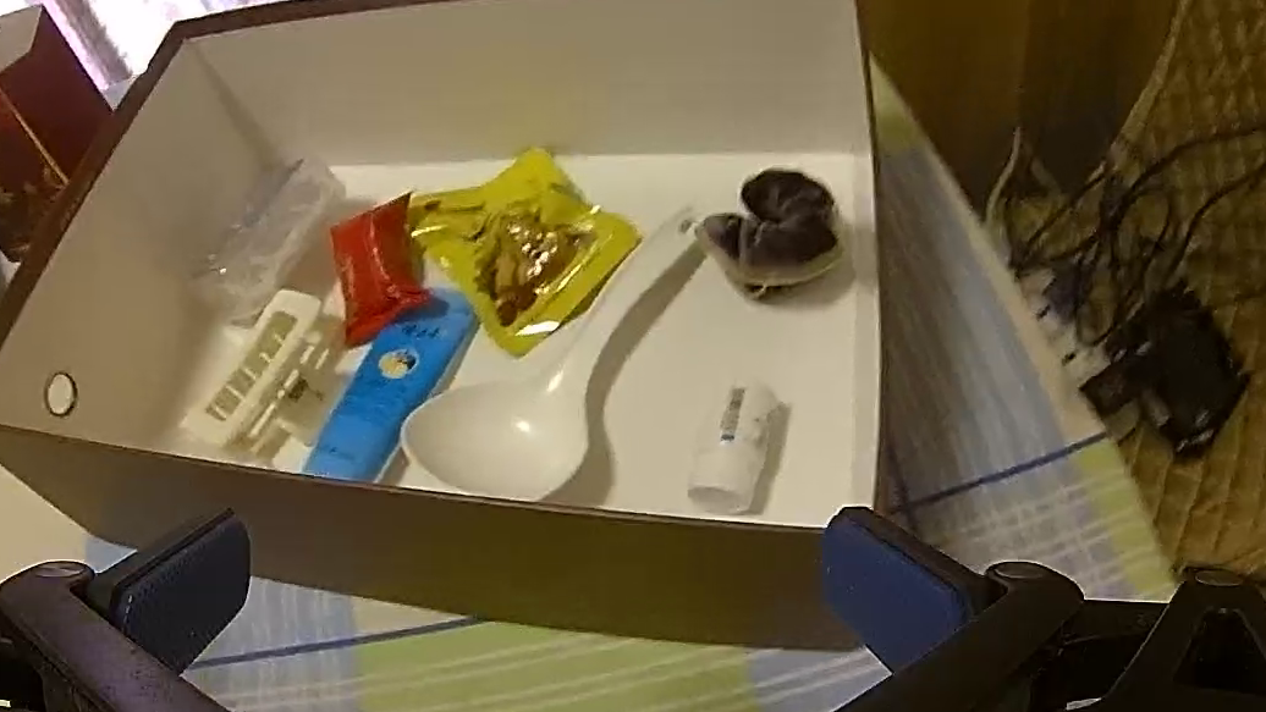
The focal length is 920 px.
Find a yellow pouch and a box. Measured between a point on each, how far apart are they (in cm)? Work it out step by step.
Yellow pouch: pixel (518, 241), depth ≈ 41.9 cm
Box: pixel (3, 109), depth ≈ 42.9 cm
Difference in the image plane ≈ 29.0 cm
Depth difference = 42.9 - 41.9 = 1.0 cm
Straight-line distance = sqrt(difference in the image plane^2 + depth difference^2) = sqrt(29.0^2 + 1.0^2) = 29.0 cm
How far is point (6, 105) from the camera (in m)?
0.427
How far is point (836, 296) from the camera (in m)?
0.380
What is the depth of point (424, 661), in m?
0.331
